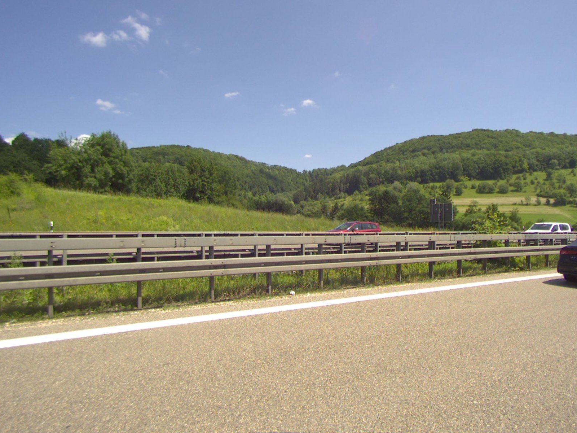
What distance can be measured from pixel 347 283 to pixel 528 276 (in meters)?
5.18

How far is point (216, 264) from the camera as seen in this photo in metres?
6.76

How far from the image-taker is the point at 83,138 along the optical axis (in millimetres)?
50168

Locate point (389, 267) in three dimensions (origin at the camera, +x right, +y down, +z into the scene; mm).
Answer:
(2810, 1366, 9915)

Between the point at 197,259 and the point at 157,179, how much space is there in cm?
5119

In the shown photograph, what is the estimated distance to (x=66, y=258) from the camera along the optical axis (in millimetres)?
6880

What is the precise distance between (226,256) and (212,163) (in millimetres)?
58370

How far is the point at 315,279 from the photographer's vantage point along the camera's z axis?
8.39m

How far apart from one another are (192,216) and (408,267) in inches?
888

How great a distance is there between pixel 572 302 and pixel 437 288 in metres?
2.34

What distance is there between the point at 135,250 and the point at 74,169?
166 feet

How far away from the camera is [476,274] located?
33.7ft

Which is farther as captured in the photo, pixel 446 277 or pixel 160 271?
pixel 446 277

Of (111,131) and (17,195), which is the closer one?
(17,195)

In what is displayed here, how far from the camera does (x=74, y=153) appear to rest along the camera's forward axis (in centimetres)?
4729

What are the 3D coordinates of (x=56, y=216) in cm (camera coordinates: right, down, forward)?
(-1641, -2, 2502)

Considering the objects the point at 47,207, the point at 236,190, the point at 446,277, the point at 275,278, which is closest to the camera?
the point at 275,278

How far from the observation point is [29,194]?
87.9 ft

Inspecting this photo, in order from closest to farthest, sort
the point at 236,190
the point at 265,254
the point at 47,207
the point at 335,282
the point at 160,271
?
the point at 160,271 < the point at 265,254 < the point at 335,282 < the point at 47,207 < the point at 236,190

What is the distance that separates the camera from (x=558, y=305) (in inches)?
254

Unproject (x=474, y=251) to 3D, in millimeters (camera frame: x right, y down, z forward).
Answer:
(5743, 1036, 10986)

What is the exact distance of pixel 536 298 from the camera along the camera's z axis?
6.94 m
